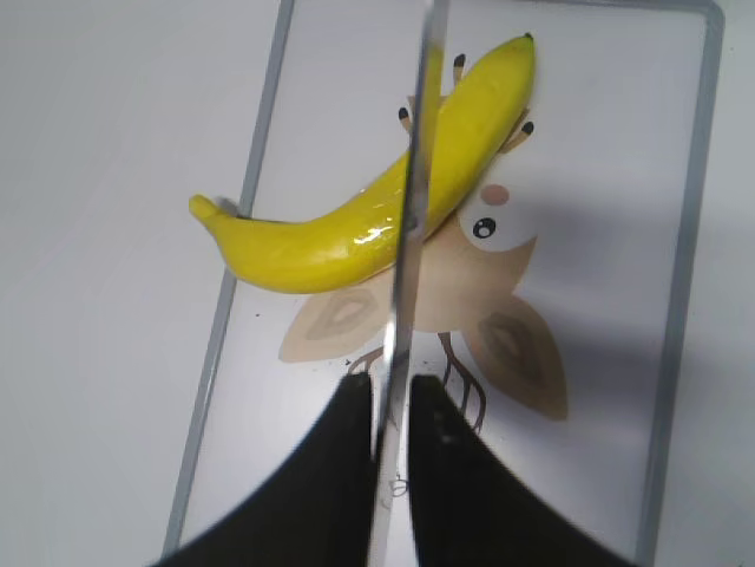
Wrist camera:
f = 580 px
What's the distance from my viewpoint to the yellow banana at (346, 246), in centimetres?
Approx. 25.8 centimeters
